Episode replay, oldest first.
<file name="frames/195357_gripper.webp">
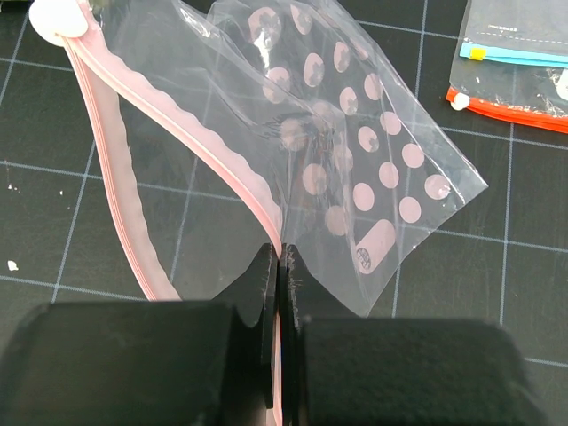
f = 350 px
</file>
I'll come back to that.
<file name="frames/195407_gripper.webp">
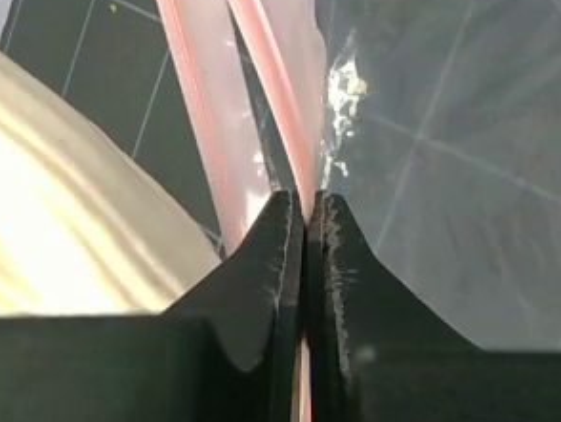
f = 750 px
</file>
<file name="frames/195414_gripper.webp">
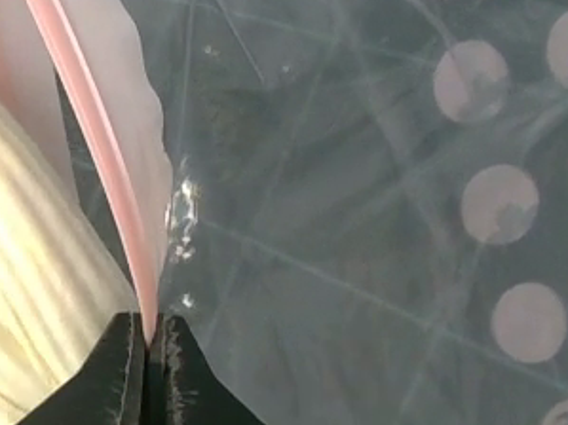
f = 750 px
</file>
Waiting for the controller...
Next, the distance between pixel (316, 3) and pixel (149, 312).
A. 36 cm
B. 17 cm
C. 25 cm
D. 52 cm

C

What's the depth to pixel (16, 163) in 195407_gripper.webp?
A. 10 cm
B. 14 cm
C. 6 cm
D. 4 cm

B

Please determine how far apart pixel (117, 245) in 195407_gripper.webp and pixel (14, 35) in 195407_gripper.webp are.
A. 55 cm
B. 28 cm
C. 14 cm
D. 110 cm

A

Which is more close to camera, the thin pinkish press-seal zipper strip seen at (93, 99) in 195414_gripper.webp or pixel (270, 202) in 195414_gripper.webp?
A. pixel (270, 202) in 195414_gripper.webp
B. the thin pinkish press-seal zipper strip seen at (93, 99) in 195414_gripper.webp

B

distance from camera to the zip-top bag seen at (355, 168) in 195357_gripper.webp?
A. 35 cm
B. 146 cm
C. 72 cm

A

